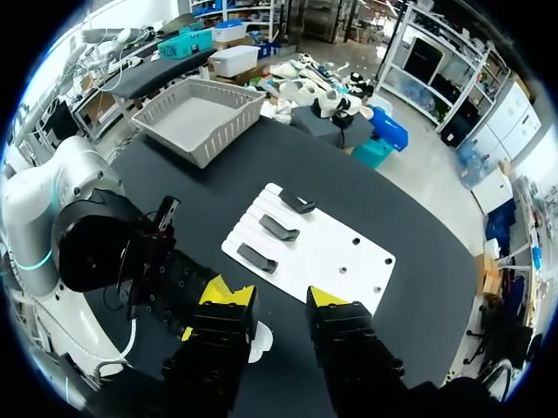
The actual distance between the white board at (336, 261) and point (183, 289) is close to 10.0 inches.
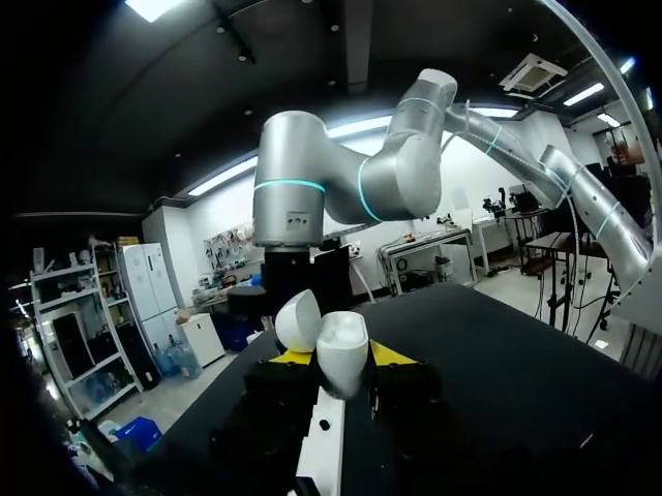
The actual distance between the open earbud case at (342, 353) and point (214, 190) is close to 161.7 inches.
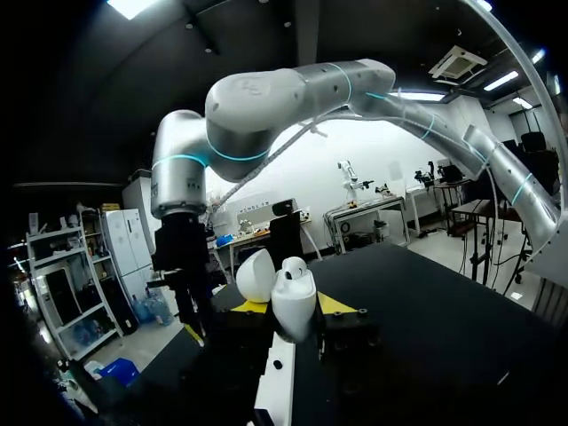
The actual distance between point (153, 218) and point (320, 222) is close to 126.4 inches.
